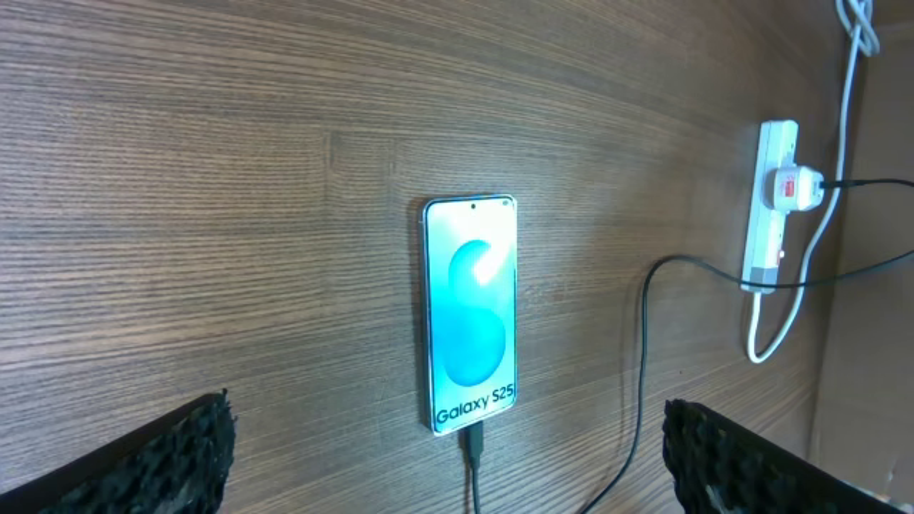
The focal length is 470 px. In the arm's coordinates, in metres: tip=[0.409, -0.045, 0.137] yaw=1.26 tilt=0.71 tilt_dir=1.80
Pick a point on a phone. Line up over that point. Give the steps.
Phone: pixel (467, 223)
Going straight down, the gripper lands at: (262, 297)
Error right in the image: about 0.115 m
Error up in the image: about 0.033 m
Image right, in the arm's axes = (cos(yaw), sin(yaw)) = (cos(1.26), sin(1.26)) = (0.306, 0.952)
Image up, in the arm's axes = (-sin(yaw), cos(yaw)) = (-0.952, 0.306)
Move = error right * image right + error up * image up = 0.115 * (0.306, 0.952) + 0.033 * (-0.952, 0.306) = (0.004, 0.120) m
New position = tip + move = (0.409, -0.045) + (0.004, 0.120) = (0.413, 0.075) m
Distance to move = sqrt(0.004^2 + 0.120^2) = 0.120 m
Already lined up (within 0.02 m)? 0.120 >= 0.02, so no
